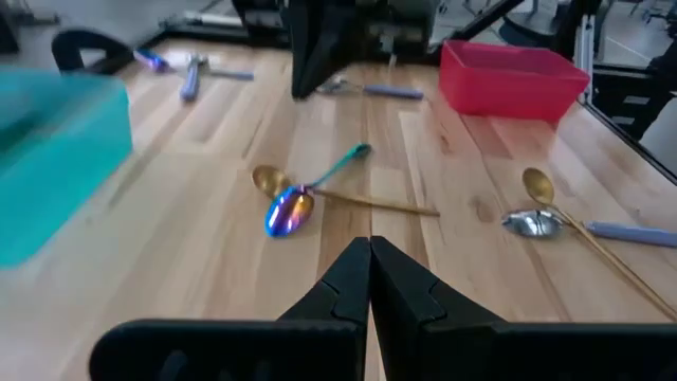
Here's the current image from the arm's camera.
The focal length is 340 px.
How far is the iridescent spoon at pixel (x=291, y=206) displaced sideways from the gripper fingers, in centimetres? Something like 5.3 centimetres left.
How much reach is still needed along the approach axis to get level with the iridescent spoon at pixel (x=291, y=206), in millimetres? Around 173 millimetres forward.
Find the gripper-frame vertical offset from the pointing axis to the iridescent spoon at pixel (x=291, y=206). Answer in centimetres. Shift 5.5 centimetres down.
